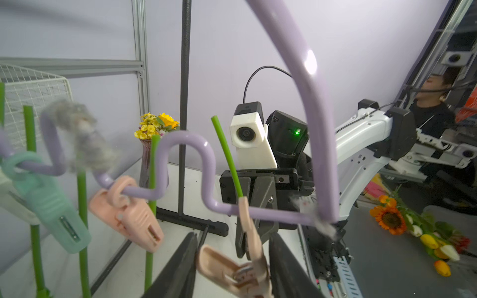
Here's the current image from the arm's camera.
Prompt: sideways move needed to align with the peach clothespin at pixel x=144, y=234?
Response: 5 cm left

